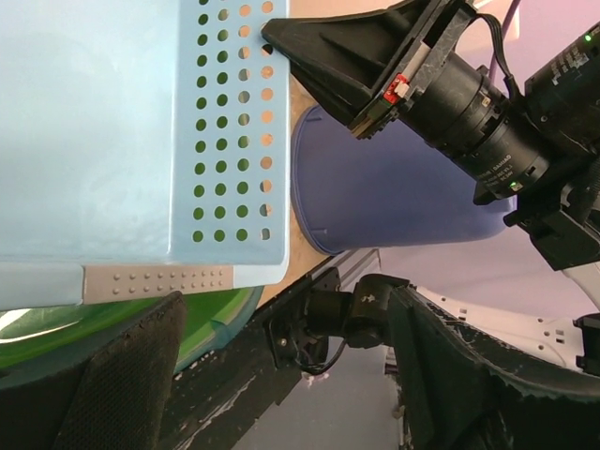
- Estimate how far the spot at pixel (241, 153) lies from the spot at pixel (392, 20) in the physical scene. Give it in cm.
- Looks like 13.1 cm.
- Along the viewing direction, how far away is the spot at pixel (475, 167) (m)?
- Depth: 0.278 m.
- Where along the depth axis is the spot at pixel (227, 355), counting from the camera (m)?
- It's roughly 0.436 m from the lens.
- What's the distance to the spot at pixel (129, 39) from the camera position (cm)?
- Roughly 24.9 cm from the viewpoint.
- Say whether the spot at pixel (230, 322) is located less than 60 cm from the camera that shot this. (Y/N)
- Y
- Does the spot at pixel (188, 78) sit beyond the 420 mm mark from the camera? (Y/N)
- N
